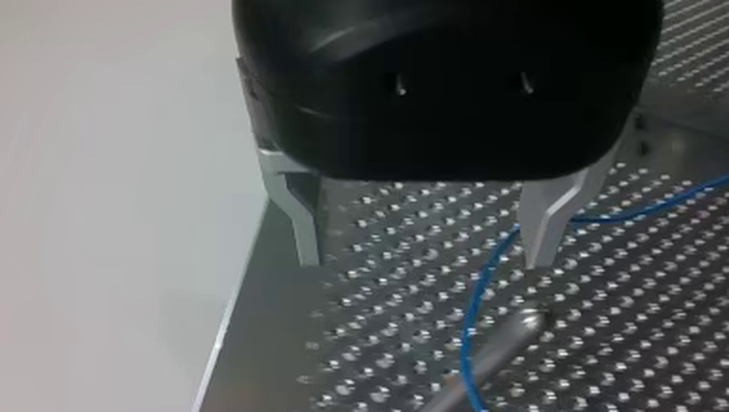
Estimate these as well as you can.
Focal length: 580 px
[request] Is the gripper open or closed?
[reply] Open
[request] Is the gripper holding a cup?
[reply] No, it's holding nothing.
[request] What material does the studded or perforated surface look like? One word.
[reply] Metal
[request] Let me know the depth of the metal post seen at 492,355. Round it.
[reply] 21cm
